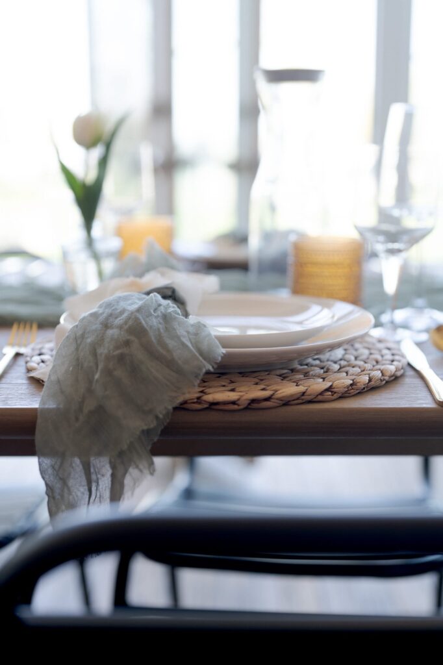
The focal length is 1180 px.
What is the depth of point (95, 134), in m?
1.435
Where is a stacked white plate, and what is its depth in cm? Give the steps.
Pixel: (271, 326)
Edges: (56, 332), (372, 324)
Span in pixels = √((372 - 56)² + (332 - 324)²) = 316 px
True span ≈ 29.8 cm
Depth = focal length · true span / span in pixels = 1180 · 29.8 / 316 = 111.3 cm
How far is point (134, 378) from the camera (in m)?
0.954
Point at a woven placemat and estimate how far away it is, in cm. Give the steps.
Pixel: (280, 385)
Edges: (30, 375), (403, 371)
Span in pixels = √((403 - 30)² + (375 - 371)²) = 373 px
True span ≈ 32.7 cm
Depth = focal length · true span / span in pixels = 1180 · 32.7 / 373 = 103.4 cm
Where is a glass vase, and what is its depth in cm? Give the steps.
Pixel: (282, 171)
Edges: (271, 287), (295, 70)
Span in pixels = √((295 - 271)² + (287 - 70)²) = 218 px
True span ≈ 26.4 cm
Depth = focal length · true span / span in pixels = 1180 · 26.4 / 218 = 142.9 cm
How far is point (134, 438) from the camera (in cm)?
93.6
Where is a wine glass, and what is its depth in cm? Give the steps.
Pixel: (403, 200)
Edges: (389, 338), (413, 107)
Span in pixels = √((413 - 389)² + (338 - 107)²) = 232 px
True span ≈ 24.4 cm
Depth = focal length · true span / span in pixels = 1180 · 24.4 / 232 = 124.1 cm
